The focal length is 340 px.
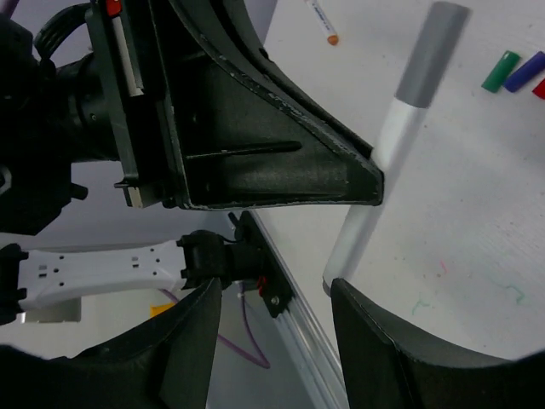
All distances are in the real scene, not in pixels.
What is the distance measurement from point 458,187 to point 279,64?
368 mm

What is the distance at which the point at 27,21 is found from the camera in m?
0.474

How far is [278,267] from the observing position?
54.3 centimetres

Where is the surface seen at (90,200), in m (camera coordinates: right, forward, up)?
(-0.402, 0.708, 0.020)

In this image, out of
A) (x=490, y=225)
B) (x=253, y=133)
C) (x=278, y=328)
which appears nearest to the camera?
(x=253, y=133)

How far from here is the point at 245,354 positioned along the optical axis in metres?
0.644

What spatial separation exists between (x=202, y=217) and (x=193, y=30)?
2.538ft

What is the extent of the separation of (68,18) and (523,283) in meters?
0.339

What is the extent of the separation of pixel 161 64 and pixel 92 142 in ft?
0.217

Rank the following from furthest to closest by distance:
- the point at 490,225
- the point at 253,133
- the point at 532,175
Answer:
the point at 490,225 → the point at 532,175 → the point at 253,133

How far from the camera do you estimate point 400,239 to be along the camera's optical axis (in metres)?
0.352

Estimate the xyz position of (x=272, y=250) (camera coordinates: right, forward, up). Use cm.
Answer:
(-1.1, 56.4, -6.9)

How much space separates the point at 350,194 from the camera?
13.3 centimetres

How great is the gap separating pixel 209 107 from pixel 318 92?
351 mm

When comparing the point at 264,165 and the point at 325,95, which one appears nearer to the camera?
the point at 264,165

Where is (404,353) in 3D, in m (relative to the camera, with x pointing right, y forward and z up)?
(0.026, 0.070, -0.030)

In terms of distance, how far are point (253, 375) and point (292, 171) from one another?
587 millimetres

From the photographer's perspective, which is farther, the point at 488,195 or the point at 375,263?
the point at 375,263

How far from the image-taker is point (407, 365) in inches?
2.66

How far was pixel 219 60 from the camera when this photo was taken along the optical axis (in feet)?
0.414

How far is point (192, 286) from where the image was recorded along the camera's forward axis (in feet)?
1.595

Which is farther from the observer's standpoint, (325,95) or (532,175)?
(325,95)

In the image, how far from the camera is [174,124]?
139 mm
